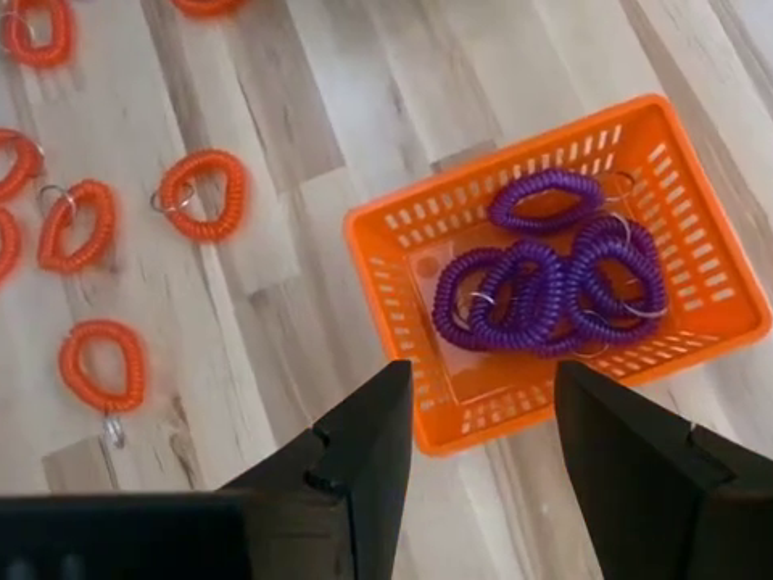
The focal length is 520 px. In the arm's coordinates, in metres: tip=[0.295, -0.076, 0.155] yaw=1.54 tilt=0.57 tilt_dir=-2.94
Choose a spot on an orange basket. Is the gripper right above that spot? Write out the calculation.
Orange basket: pixel (562, 290)
Going straight down, the gripper lands at: (509, 388)
Offset right in the image ≈ 0.026 m
Offset up in the image ≈ 0.044 m
Image right, in the arm's axes = (cos(yaw), sin(yaw)) = (cos(1.54), sin(1.54)) = (0.031, 1.000)
Image up, in the arm's axes = (-sin(yaw), cos(yaw)) = (-1.000, 0.031)
Move = offset right × image right + offset up × image up = 0.026 × (0.031, 1.000) + 0.044 × (-1.000, 0.031) = (-0.043, 0.027) m
Goal = tip + move = (0.295, -0.076) + (-0.043, 0.027) = (0.252, -0.049) m
Length of the move = √((-0.043)² + 0.027²) = 0.051 m
Lined up (within 0.02 m)? 0.051 ≥ 0.02, so no
